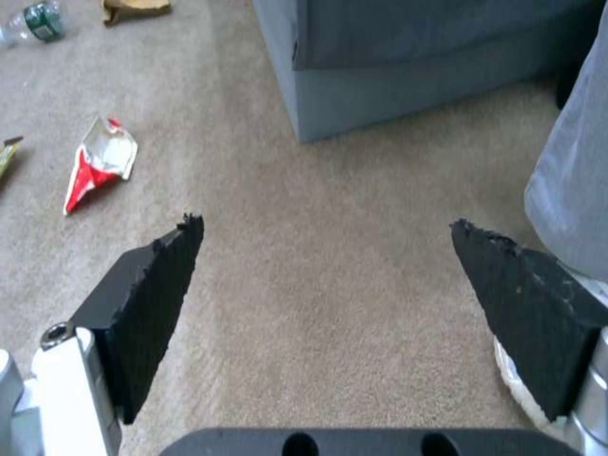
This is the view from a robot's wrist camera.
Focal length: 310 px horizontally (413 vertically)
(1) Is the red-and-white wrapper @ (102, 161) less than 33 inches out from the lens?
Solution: Yes
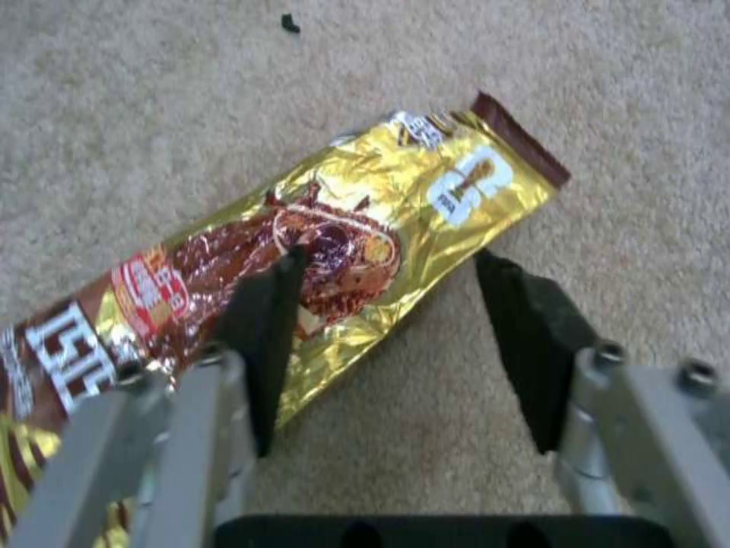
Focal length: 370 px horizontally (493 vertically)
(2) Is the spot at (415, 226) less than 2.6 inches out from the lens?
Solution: No
